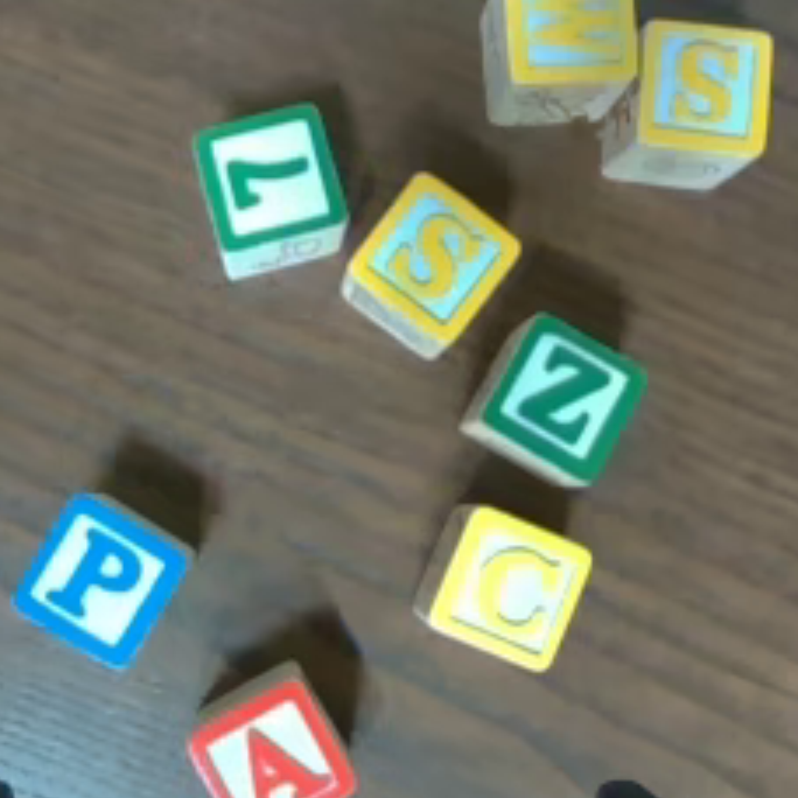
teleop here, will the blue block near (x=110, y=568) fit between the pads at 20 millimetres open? No
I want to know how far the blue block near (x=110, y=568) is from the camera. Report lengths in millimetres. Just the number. 256
